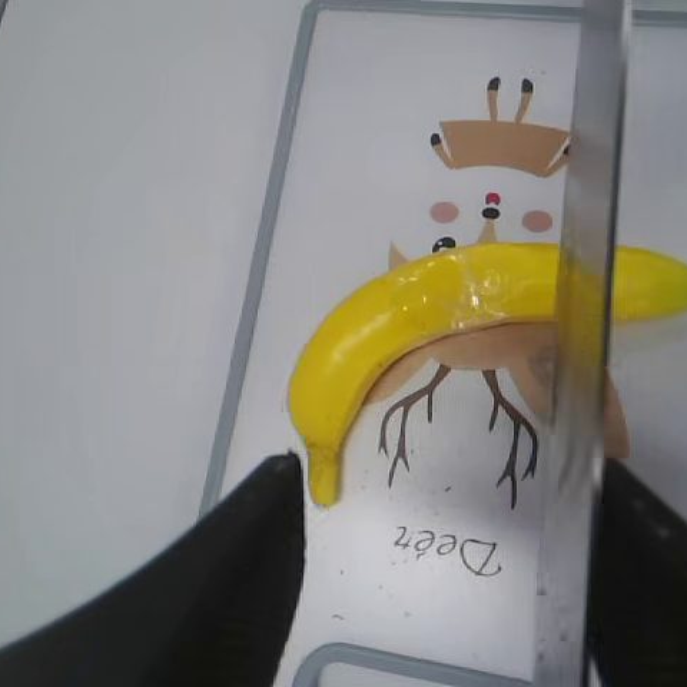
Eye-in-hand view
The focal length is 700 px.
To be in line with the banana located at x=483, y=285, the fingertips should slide 2.1 cm to the right.
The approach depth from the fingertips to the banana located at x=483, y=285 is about 17.1 cm.
